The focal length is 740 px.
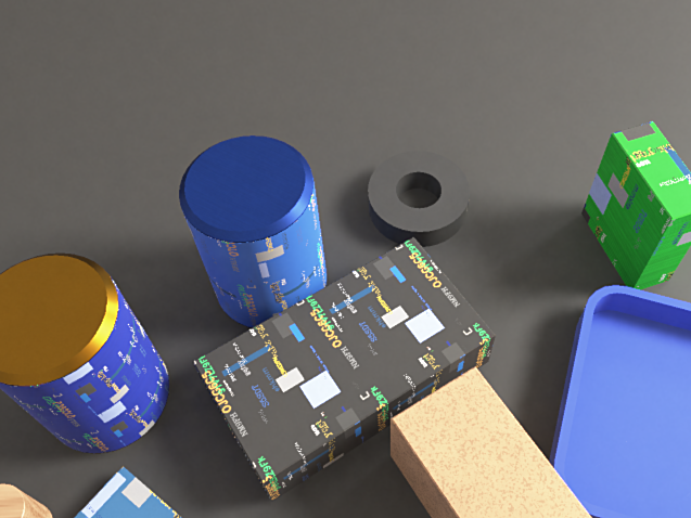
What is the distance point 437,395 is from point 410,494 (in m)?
0.073

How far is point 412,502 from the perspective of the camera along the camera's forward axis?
41.8 centimetres

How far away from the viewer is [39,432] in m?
0.452

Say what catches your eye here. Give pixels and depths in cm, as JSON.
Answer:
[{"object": "box", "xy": [644, 206], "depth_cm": 43.4}, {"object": "can", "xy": [68, 351], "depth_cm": 35.7}]

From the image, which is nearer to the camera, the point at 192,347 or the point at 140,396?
the point at 140,396

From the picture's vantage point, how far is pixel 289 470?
40.0cm

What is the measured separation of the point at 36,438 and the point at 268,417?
14.9cm

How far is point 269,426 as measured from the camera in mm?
406

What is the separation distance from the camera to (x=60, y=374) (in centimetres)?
35.4

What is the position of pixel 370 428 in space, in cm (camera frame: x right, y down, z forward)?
(1.4, 9.8, 42.5)

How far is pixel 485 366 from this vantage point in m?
0.460

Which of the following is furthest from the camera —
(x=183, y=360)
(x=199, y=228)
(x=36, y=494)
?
(x=183, y=360)

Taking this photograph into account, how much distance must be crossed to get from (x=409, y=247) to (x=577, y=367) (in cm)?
12.5

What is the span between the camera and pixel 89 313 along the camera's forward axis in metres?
0.368

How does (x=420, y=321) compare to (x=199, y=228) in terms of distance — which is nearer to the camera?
(x=199, y=228)

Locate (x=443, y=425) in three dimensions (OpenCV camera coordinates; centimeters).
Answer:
(5.0, 8.5, 37.7)

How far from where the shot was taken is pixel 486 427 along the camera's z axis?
37.5 centimetres

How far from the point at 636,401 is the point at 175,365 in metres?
0.285
